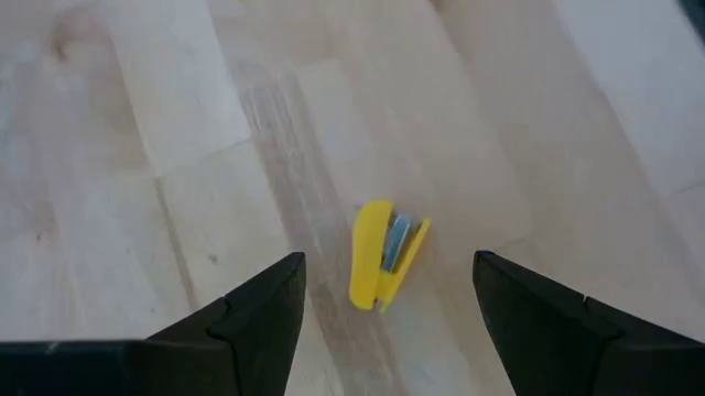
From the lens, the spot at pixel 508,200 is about 138 mm away.
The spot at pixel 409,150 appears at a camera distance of 144 mm.
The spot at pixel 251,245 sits 144 mm from the camera.
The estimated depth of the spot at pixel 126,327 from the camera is 143 mm.
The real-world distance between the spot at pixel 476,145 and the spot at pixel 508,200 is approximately 25 mm.
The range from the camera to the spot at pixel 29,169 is 158 mm.
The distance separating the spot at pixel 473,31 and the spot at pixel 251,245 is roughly 128 mm.
